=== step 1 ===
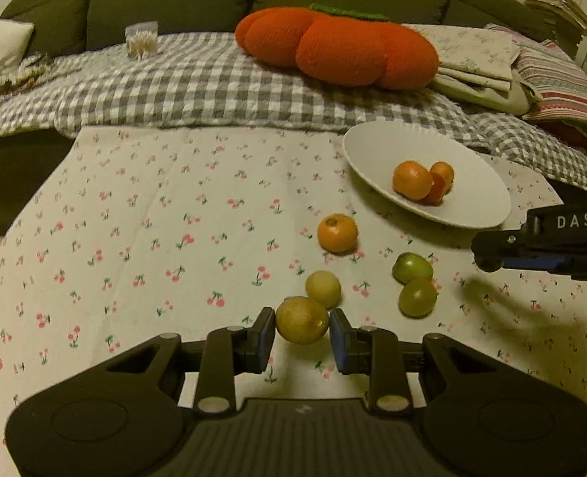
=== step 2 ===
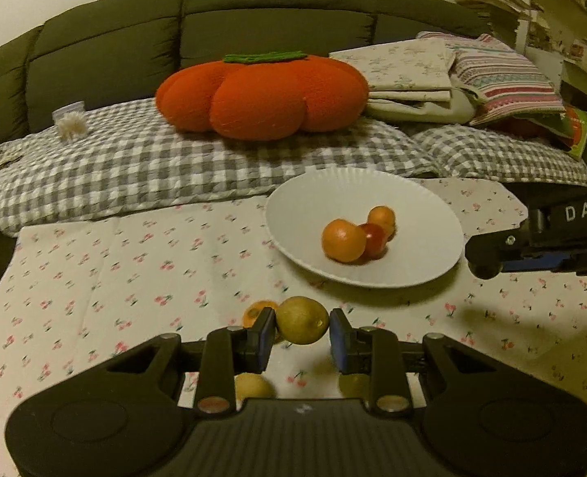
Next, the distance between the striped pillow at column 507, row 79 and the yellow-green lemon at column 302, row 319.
73.8 cm
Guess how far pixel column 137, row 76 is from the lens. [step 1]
39.0 cm
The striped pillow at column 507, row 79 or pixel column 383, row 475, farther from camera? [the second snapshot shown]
the striped pillow at column 507, row 79
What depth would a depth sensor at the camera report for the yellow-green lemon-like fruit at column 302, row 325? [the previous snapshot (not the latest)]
14.6 cm
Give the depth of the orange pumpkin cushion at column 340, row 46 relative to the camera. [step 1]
35.8 cm
